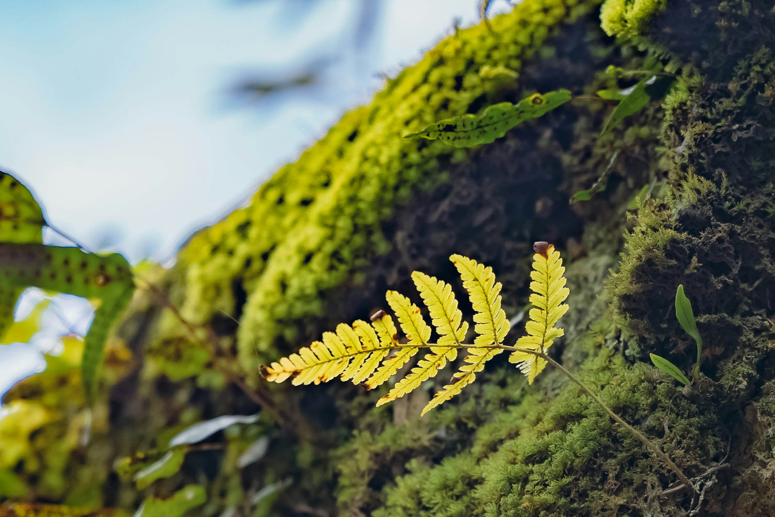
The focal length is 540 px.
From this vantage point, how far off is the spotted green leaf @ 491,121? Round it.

22 cm.

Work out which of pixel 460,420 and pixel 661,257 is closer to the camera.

Pixel 661,257.

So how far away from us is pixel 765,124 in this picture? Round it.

21 cm.

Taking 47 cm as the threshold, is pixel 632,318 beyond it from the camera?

No.

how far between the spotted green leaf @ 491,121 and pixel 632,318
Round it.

10 cm.

